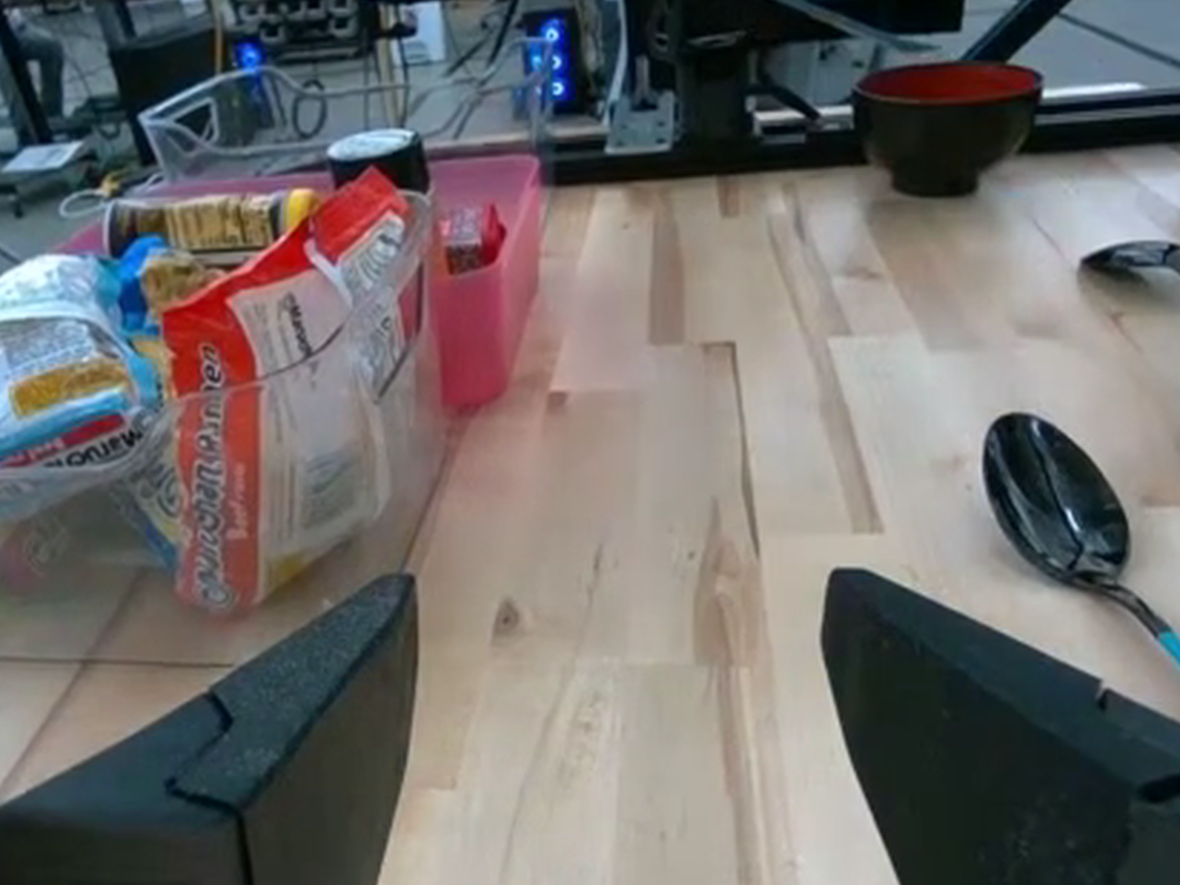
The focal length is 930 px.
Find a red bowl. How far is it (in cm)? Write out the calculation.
Position in the image: (946, 113)
Endpoints: (857, 130), (1029, 130)
Apparent size = 1029 - 857 = 172 px
Actual size ~ 10.2 cm
Distance from the camera = focal length * actual size / apparent size = 930 * 10.2 / 172 = 55.2 cm
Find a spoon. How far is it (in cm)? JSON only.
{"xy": [1061, 519], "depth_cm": 29.4}
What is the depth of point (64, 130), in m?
3.415
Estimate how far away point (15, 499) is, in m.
0.290
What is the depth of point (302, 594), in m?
0.326
